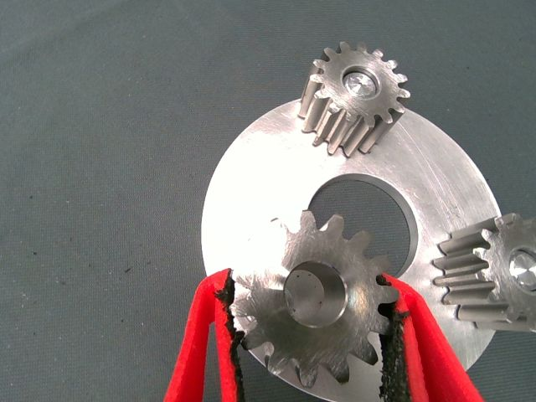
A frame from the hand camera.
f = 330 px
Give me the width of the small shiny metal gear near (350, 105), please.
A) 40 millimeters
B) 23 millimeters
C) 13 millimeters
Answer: A
